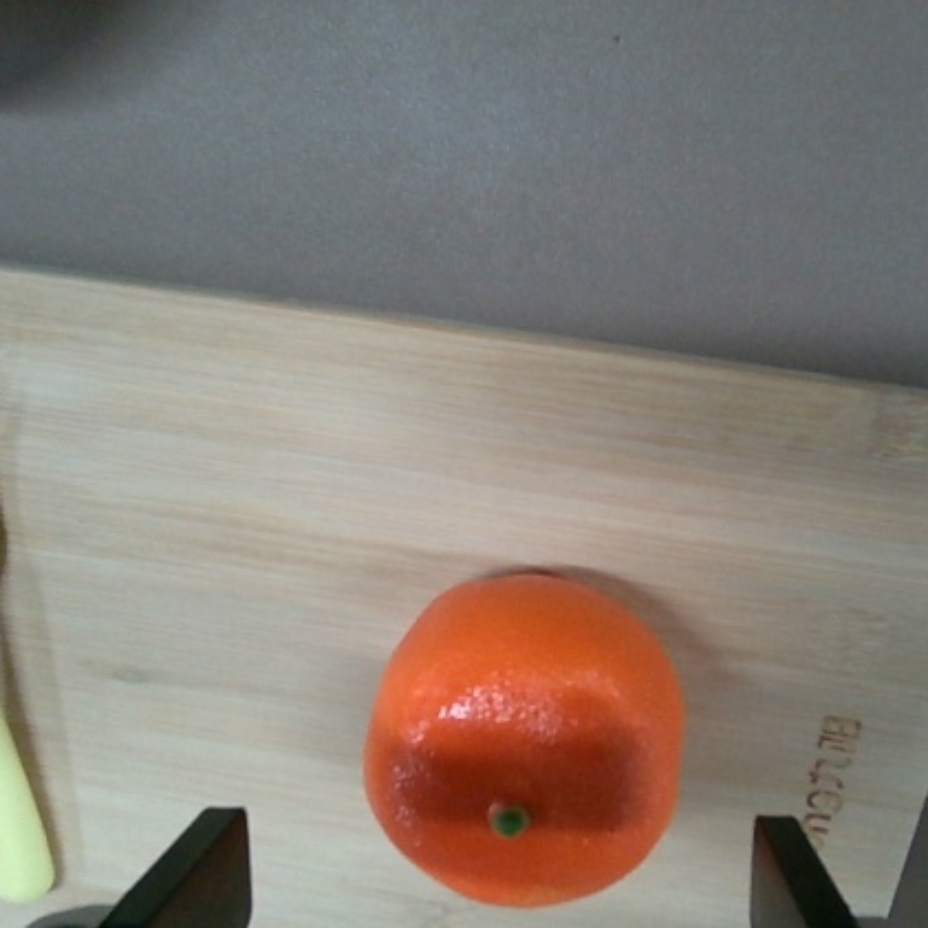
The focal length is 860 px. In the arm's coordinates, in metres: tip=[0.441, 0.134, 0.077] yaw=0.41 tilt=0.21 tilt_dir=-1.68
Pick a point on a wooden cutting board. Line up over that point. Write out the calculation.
Wooden cutting board: pixel (243, 486)
Where the gripper would land: (513, 817)
Offset right in the image ≈ -0.077 m
Offset up in the image ≈ 0.059 m
Image right, in the arm's axes = (cos(yaw), sin(yaw)) = (cos(0.41), sin(0.41)) = (0.917, 0.399)
Image up, in the arm's axes = (-sin(yaw), cos(yaw)) = (-0.399, 0.917)
Move = offset right × image right + offset up × image up = -0.077 × (0.917, 0.399) + 0.059 × (-0.399, 0.917) = (-0.094, 0.023) m
New position = tip + move = (0.441, 0.134) + (-0.094, 0.023) = (0.347, 0.157) m
Distance to move = √((-0.094)² + 0.023²) = 0.097 m
Lined up to begin with (within 0.02 m)? 0.097 ≥ 0.02, so no
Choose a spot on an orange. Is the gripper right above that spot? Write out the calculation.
Orange: pixel (521, 754)
Where the gripper would land: (513, 817)
Offset right in the image ≈ 0.002 m
Offset up in the image ≈ 0.013 m
Image right, in the arm's axes = (cos(yaw), sin(yaw)) = (cos(0.41), sin(0.41)) = (0.917, 0.399)
Image up, in the arm's axes = (-sin(yaw), cos(yaw)) = (-0.399, 0.917)
Move = offset right × image right + offset up × image up = 0.002 × (0.917, 0.399) + 0.013 × (-0.399, 0.917) = (-0.003, 0.013) m
New position = tip + move = (0.441, 0.134) + (-0.003, 0.013) = (0.438, 0.147) m
Distance to move = √((-0.003)² + 0.013²) = 0.013 m
Lined up (within 0.02 m)? 0.013 < 0.02, so yes
